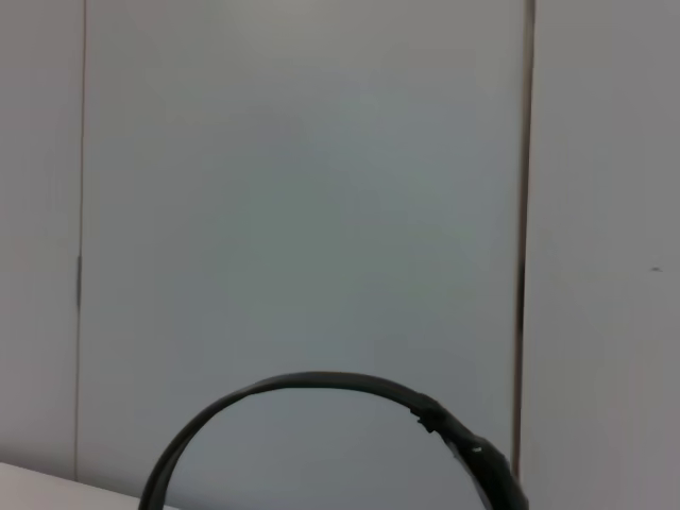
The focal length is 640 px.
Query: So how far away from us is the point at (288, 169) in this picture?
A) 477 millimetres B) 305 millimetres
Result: A)
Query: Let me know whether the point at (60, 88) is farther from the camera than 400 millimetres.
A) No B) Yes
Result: B)
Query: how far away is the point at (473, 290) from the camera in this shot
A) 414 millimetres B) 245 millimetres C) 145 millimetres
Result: A)
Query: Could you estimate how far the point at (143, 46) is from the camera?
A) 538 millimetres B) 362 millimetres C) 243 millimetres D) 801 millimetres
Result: A)
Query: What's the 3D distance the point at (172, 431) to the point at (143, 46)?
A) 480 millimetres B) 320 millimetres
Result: B)
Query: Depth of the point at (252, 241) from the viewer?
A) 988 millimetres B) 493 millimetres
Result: B)
